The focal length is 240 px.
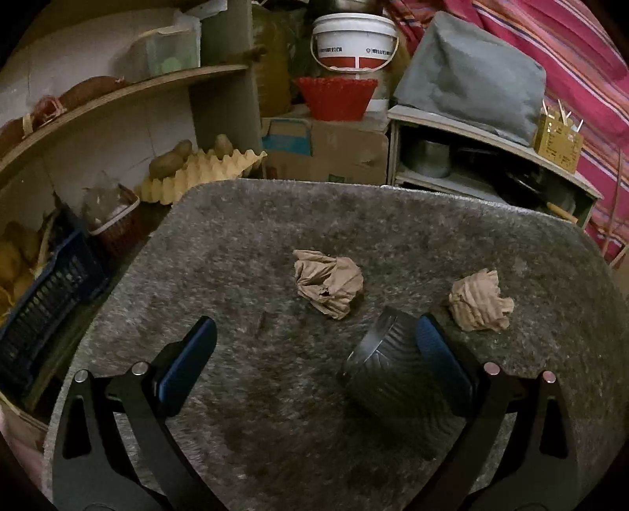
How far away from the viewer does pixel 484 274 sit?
16.0cm

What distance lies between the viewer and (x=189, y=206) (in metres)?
0.30

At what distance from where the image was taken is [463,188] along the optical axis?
662 millimetres

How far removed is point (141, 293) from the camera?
194 mm

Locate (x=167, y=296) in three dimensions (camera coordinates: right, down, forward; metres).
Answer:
(-0.137, 0.042, 0.193)

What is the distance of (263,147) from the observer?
0.65 meters

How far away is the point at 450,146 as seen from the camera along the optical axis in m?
0.64

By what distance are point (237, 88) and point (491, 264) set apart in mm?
685

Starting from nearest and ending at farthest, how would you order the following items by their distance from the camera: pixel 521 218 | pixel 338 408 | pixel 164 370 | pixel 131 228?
pixel 164 370
pixel 338 408
pixel 521 218
pixel 131 228

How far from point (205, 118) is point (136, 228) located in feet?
1.44

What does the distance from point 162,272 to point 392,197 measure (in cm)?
27.5

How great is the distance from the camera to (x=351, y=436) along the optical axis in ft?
0.37

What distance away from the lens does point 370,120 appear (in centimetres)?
60.7

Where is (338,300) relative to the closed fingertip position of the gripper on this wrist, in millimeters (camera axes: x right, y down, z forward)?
(16, -1, 32)

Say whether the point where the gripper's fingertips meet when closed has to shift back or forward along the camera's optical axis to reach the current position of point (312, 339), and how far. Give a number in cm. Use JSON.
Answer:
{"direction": "forward", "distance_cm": 3.5}

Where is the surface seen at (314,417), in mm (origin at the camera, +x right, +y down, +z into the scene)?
(0, 103, 124)

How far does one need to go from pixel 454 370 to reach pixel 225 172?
0.60 metres

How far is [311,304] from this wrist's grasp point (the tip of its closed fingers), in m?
0.06

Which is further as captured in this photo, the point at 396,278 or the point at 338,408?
the point at 396,278

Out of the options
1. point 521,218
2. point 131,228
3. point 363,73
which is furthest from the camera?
point 363,73

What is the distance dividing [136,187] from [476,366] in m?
0.76

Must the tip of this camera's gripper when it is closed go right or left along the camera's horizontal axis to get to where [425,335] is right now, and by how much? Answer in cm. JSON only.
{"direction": "right", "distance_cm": 5.1}

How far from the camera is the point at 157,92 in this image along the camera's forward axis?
0.44 m

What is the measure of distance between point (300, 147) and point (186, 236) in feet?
1.49

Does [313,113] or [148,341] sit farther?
[313,113]

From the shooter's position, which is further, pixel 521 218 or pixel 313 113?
pixel 313 113

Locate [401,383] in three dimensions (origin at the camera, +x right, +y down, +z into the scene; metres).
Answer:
(0.042, 0.065, 0.100)
